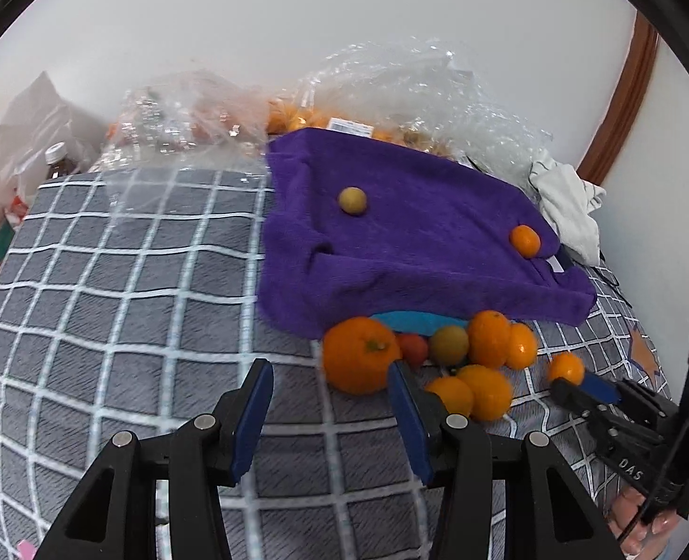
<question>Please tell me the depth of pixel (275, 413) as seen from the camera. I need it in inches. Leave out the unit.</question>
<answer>5.2</answer>
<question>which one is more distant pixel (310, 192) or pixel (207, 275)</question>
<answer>pixel (310, 192)</answer>
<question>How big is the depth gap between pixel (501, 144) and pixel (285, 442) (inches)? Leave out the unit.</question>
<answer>11.5</answer>
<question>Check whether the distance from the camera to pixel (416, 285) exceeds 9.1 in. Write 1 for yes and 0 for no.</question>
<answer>0</answer>
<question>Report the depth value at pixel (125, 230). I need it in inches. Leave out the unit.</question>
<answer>7.0</answer>
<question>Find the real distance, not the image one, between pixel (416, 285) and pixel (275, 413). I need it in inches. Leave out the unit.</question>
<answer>4.4</answer>
